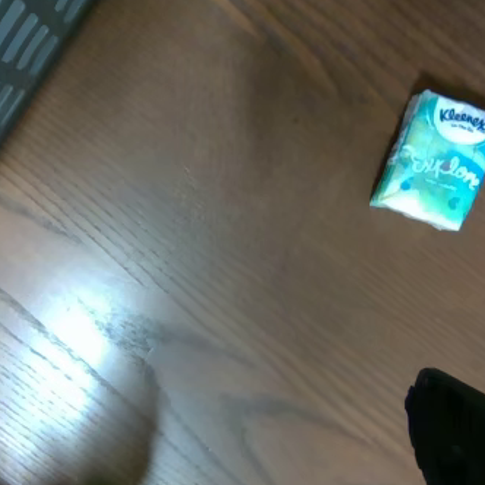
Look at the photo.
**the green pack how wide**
Something like 0.056 meters.

